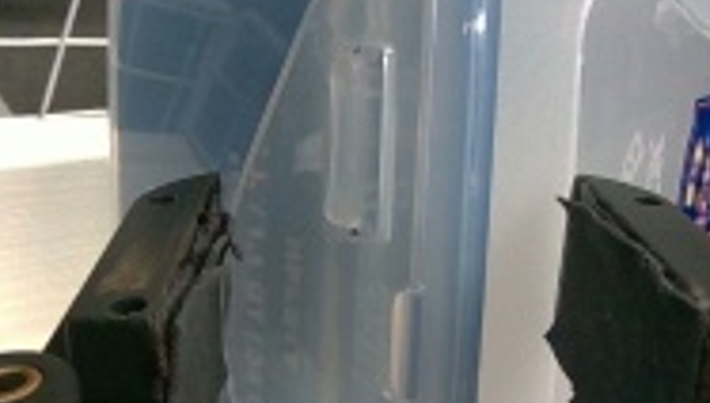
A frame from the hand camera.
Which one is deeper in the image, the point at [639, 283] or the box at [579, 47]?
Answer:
The box at [579, 47]
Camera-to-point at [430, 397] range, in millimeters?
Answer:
100 millimeters
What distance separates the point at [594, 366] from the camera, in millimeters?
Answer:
95 millimeters
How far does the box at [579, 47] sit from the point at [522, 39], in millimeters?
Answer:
28 millimeters
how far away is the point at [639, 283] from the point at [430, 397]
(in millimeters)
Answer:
29 millimeters
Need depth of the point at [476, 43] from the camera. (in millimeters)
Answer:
94 millimeters
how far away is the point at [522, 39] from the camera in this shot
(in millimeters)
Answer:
104 millimeters
